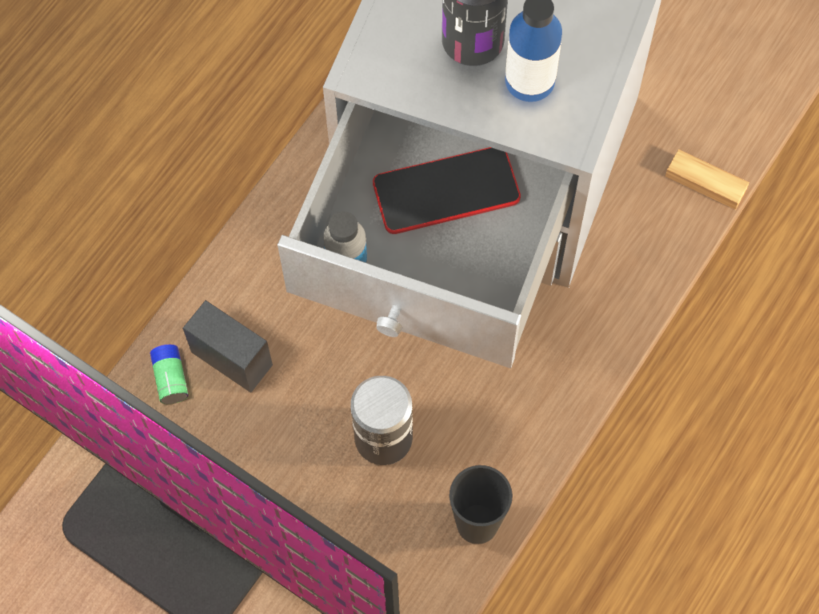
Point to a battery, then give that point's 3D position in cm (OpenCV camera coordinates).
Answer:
(169, 374), at (-27.3, 7.7, 186.7)

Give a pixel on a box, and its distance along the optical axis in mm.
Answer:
[228, 346], 1832 mm

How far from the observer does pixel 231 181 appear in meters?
2.868

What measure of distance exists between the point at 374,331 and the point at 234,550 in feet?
1.123

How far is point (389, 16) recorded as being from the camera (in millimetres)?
1747

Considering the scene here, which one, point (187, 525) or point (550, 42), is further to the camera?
point (187, 525)

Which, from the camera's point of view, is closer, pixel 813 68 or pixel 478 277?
pixel 478 277

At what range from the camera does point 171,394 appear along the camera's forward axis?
1.860 metres

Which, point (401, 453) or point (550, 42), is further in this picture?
point (401, 453)

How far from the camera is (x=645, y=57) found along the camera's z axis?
192.5 cm

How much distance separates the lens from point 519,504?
1.840 meters

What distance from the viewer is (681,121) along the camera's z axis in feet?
6.648

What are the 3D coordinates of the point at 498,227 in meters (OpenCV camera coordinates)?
(0.098, -0.087, 1.801)

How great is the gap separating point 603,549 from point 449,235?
3.191ft

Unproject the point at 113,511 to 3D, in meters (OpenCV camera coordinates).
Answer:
(-0.329, 0.228, 1.829)

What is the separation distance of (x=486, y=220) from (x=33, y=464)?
1166mm

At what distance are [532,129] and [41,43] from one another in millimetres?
1540

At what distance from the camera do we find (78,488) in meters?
1.850

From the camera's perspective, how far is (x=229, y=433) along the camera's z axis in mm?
1874
